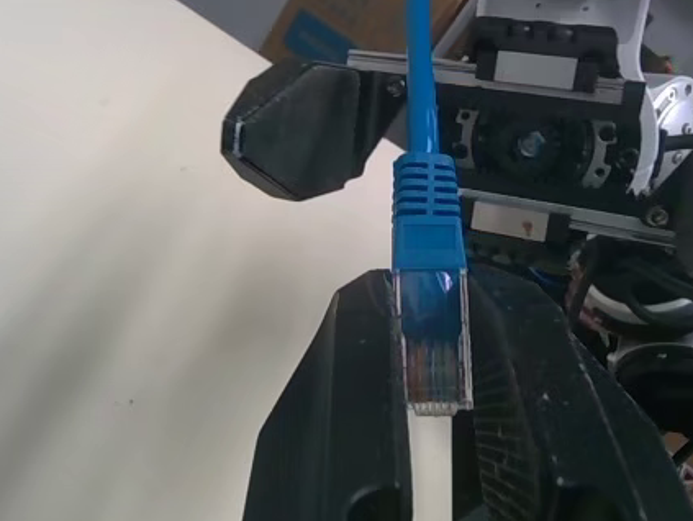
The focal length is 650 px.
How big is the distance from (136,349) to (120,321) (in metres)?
0.01

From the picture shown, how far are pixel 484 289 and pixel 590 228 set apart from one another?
8.4cm

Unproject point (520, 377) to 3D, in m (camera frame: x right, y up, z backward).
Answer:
(0.018, -0.012, -0.068)

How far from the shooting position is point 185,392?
27.5cm

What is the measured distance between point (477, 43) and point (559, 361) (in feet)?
0.39

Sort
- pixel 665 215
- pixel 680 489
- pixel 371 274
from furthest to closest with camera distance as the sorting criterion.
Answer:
pixel 665 215 → pixel 371 274 → pixel 680 489

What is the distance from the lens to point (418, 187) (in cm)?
10.0

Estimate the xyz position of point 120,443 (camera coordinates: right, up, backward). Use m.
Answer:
(-0.082, -0.067, -0.242)

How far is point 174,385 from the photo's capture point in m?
0.27

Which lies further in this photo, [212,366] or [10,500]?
[212,366]

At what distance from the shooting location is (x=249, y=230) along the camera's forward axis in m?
0.39

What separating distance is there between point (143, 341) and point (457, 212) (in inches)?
8.40

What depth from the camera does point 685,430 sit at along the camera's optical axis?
11.61 inches

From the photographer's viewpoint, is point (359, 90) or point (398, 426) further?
point (359, 90)

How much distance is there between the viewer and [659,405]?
11.40 inches

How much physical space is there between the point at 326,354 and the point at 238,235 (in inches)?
12.04

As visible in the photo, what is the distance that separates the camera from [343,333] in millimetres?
79

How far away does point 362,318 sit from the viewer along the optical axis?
83 mm

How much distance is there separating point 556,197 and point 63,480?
0.18 m

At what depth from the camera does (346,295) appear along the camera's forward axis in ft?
0.29

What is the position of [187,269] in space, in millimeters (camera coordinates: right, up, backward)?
(-80, -4, -330)

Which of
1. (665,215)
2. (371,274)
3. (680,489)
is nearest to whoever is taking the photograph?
(680,489)
